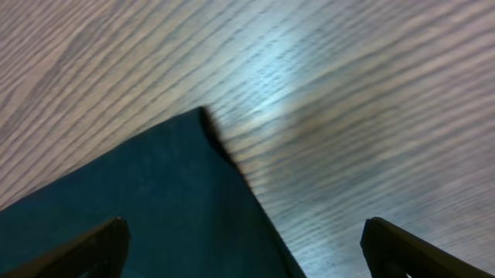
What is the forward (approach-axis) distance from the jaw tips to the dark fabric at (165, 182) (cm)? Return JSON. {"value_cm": 9}
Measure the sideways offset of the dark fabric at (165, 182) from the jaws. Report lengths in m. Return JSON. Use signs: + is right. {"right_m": -0.06}
